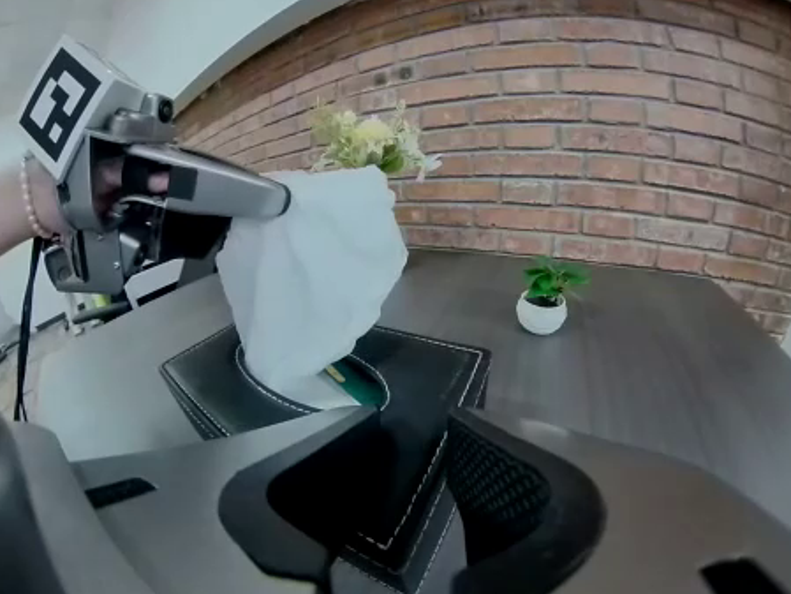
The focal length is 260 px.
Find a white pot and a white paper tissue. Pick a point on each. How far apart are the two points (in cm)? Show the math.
White pot: at (541, 321), depth ≈ 30.1 cm
White paper tissue: at (307, 277), depth ≈ 16.6 cm
Gap in the image plane ≈ 22.7 cm
Depth gap = 30.1 - 16.6 = 13.5 cm
Total distance = sqrt(gap in the image plane^2 + depth gap^2) = sqrt(22.7^2 + 13.5^2) = 26.4 cm
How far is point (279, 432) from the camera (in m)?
0.076
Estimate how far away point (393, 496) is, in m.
0.097
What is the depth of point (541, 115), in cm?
46.7
